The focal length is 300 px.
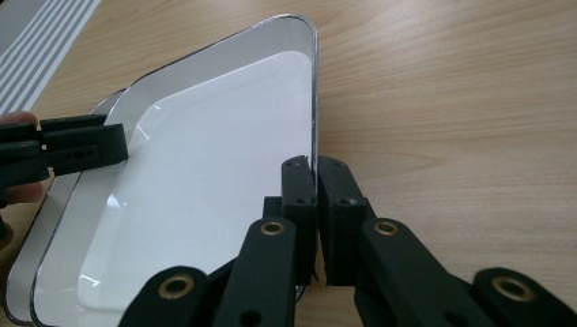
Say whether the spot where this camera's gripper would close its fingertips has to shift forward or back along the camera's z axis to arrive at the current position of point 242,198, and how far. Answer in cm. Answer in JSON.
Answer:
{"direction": "forward", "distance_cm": 3.2}

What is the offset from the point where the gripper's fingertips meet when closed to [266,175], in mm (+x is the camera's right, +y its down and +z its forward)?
(-19, -1, 31)

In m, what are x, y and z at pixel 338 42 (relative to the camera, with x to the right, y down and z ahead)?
(0.034, -0.082, 0.202)

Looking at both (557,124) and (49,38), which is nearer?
(557,124)

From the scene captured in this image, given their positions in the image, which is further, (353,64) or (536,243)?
(353,64)

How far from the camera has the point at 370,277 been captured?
6.9cm

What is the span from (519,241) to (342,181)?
83mm

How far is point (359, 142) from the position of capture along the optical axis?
0.518 feet

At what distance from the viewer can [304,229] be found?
7.6cm

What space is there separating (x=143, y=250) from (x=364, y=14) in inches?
8.19

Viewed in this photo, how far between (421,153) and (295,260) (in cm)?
10.3

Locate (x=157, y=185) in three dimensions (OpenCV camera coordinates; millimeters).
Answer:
(-80, 14, 180)

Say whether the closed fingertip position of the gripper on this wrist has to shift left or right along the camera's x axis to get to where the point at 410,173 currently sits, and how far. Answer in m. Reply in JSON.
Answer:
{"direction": "right", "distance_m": 0.049}

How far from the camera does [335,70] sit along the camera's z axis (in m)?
0.190

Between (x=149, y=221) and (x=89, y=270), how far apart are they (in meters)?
0.048

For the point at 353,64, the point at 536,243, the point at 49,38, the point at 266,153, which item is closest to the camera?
the point at 536,243

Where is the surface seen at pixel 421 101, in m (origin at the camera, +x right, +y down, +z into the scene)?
(0.071, -0.033, 0.158)

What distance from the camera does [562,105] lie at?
0.434 ft

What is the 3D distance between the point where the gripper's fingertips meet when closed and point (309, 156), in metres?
0.018

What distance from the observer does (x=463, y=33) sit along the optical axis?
0.560ft

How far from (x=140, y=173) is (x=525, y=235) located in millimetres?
203

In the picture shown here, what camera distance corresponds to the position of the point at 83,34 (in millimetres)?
358

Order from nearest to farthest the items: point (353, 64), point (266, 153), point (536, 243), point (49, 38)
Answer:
point (536, 243) → point (266, 153) → point (353, 64) → point (49, 38)

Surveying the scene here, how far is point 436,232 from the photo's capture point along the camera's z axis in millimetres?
124

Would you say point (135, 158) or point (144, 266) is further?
point (135, 158)

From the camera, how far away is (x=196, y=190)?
0.543ft

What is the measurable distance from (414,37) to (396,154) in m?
0.084
